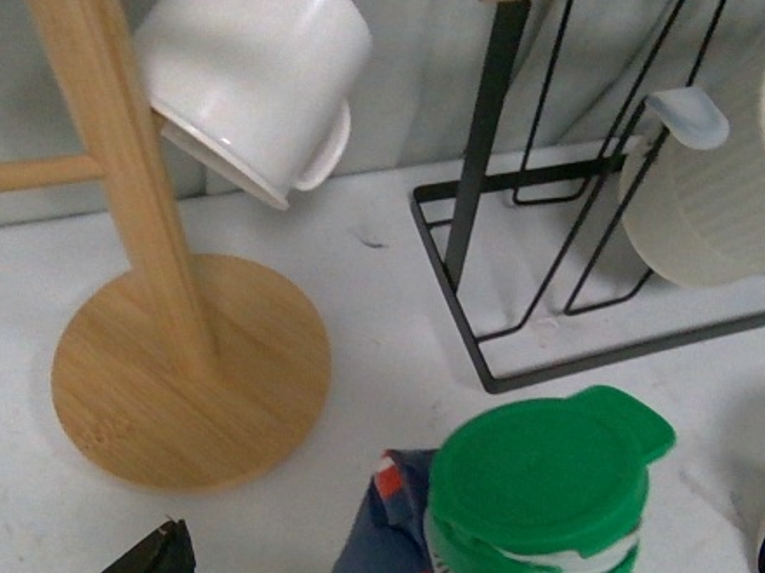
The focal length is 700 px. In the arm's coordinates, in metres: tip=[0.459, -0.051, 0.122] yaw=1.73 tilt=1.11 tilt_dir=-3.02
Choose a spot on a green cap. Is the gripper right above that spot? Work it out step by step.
Green cap: pixel (540, 485)
Spot straight below the gripper: (461, 527)
Offset right in the image ≈ 0.010 m
Offset up in the image ≈ 0.003 m
Image right, in the arm's axes = (cos(yaw), sin(yaw)) = (cos(1.73), sin(1.73)) = (-0.159, 0.987)
Image up, in the arm's axes = (-sin(yaw), cos(yaw)) = (-0.987, -0.159)
Move = offset right × image right + offset up × image up = 0.010 × (-0.159, 0.987) + 0.003 × (-0.987, -0.159) = (-0.005, 0.009) m
Goal = tip + move = (0.459, -0.051) + (-0.005, 0.009) = (0.454, -0.042) m
Length of the move = √((-0.005)² + 0.009²) = 0.010 m
Lined up (within 0.02 m)? 0.010 < 0.02, so yes
